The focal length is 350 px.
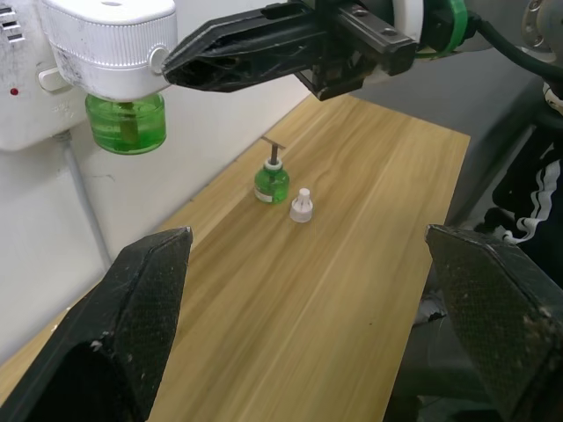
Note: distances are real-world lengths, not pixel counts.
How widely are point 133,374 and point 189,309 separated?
30.2 cm

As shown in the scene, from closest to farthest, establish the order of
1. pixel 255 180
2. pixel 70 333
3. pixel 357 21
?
pixel 70 333
pixel 357 21
pixel 255 180

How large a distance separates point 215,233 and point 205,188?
0.256 feet

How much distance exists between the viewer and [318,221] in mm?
444

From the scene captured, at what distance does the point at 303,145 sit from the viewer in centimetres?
55.6

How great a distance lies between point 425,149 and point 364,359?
1.299 feet

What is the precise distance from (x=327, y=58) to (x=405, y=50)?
0.040 meters

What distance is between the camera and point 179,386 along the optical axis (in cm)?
29.9

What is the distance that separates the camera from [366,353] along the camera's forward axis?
12.94 inches

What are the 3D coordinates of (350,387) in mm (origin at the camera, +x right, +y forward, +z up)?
(65, 308, -162)

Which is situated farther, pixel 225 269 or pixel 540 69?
pixel 225 269

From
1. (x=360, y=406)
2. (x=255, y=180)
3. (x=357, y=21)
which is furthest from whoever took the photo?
(x=255, y=180)

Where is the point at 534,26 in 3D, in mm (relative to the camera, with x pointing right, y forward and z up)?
(142, 191, 98)

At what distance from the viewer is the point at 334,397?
0.301 m

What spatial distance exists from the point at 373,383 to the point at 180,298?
0.926 feet

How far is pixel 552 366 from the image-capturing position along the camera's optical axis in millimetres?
59

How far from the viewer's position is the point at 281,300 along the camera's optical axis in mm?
364

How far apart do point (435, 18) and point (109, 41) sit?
158 mm

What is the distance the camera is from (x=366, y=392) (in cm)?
30.5

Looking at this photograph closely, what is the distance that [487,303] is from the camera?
73 millimetres

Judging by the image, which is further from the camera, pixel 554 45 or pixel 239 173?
pixel 239 173

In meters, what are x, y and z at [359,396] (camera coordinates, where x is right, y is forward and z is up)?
(0.072, 0.302, -0.168)
